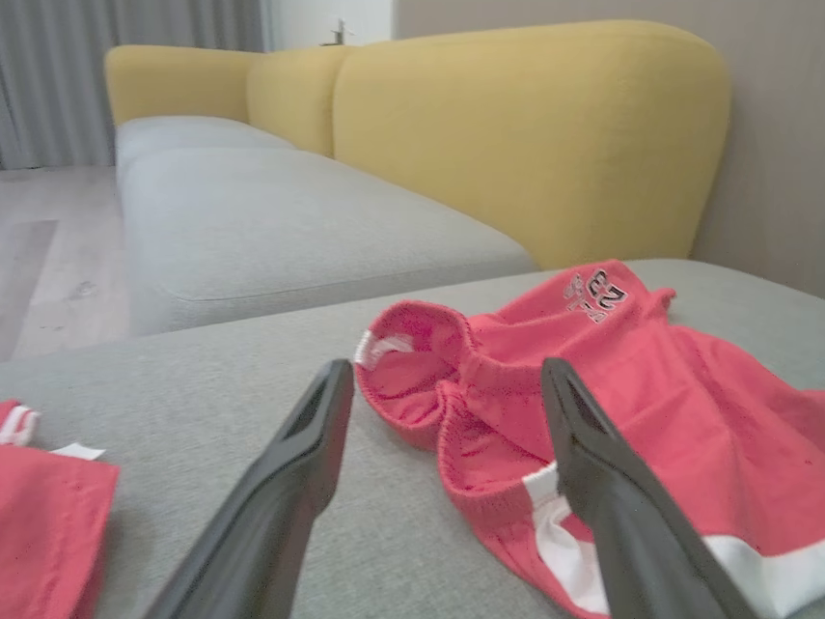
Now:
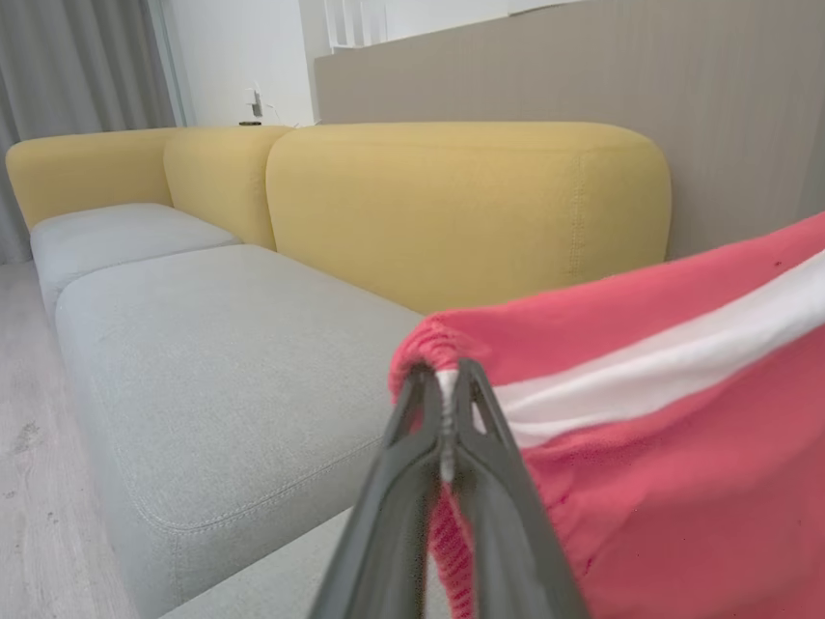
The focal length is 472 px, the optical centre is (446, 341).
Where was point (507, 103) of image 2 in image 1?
[578, 22]
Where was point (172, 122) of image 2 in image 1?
[260, 50]
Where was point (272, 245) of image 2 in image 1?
[330, 154]
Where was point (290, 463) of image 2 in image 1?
[297, 271]
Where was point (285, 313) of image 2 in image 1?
[325, 185]
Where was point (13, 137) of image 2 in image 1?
[116, 44]
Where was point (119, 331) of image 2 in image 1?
[173, 180]
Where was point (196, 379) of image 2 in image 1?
[230, 210]
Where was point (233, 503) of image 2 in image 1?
[237, 288]
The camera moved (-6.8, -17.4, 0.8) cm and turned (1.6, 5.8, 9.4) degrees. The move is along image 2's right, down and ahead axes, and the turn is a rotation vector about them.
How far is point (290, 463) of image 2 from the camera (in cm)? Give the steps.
Same point in image 1: (297, 271)
Lens distortion: small
Corrected for the turn = (297, 271) rotated by (-1.6, -5.8, -9.4) degrees = (234, 312)
Disparity in y = 312 - 463 = -151 px
Pixels from centre = 312 - 341 = -29 px
Depth = (focal length * move down - pixels from centre * move ahead) / disparity = (472 * (-17.4) - (-29) * 0.8) / (-151) = (-8212.8 - (-23.2)) / (-151) = -8189.6 / (-151) = 54.2 cm
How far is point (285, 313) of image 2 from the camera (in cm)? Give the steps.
Same point in image 1: (325, 185)
Lens distortion: small
Corrected for the turn = (325, 185) rotated by (-1.6, -5.8, -9.4) degrees = (250, 221)
Disparity in y = 221 - 313 = -92 px
Pixels from centre = 221 - 341 = -120 px
Depth = (focal length * move down - pixels from centre * move ahead) / disparity = (472 * (-17.4) - (-120) * 0.8) / (-92) = (-8212.8 - (-96)) / (-92) = -8116.8 / (-92) = 88.2 cm
